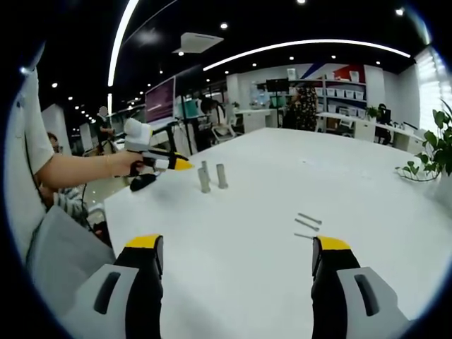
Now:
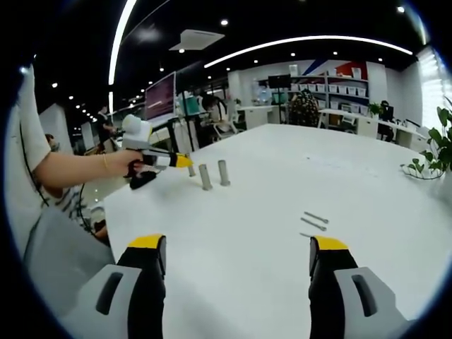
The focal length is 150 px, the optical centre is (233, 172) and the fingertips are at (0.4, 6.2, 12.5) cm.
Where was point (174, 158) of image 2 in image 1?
[173, 161]
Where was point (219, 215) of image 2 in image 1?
[217, 216]
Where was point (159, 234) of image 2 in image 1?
[157, 234]
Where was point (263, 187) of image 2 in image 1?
[260, 190]
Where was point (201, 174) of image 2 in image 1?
[200, 177]
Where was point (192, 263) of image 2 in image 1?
[189, 262]
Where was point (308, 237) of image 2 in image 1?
[307, 238]
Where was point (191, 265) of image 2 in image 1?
[188, 264]
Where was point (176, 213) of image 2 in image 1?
[175, 214]
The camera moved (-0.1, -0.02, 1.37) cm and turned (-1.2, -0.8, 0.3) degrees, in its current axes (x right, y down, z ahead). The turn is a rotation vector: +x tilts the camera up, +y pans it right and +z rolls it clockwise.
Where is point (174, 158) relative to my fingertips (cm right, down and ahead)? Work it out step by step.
In image 1: (173, 161)
Lens distortion: small
Without the rotation = (173, 161) rotated by (1.2, 0.8, -0.3) degrees = (175, 158)
Parallax in x = 175 - 174 = 1 px, too small to triangulate
Estimated depth ≈ 33.3 cm
Right of the camera ≈ -13.8 cm
Down from the camera ≈ -3.2 cm
Offset = (right, down, depth) - fingertips = (-13.8, -3.2, 33.3) - (0.4, 6.2, 12.5) = (-14.2, -9.4, 20.8) cm
Between the fingers? no
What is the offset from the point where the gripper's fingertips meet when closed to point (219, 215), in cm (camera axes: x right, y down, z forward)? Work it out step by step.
In image 1: (217, 216)
Lens distortion: small
Without the rotation = (217, 216) rotated by (1.2, 0.8, -0.3) degrees = (219, 213)
Parallax in y = 213 - 215 = -2 px, too small to triangulate
Estimated depth ≈ 28.6 cm
Right of the camera ≈ -2.8 cm
Down from the camera ≈ 8.6 cm
Offset = (right, down, depth) - fingertips = (-2.8, 8.6, 28.6) - (0.4, 6.2, 12.5) = (-3.2, 2.4, 16.1) cm
Between the fingers? no
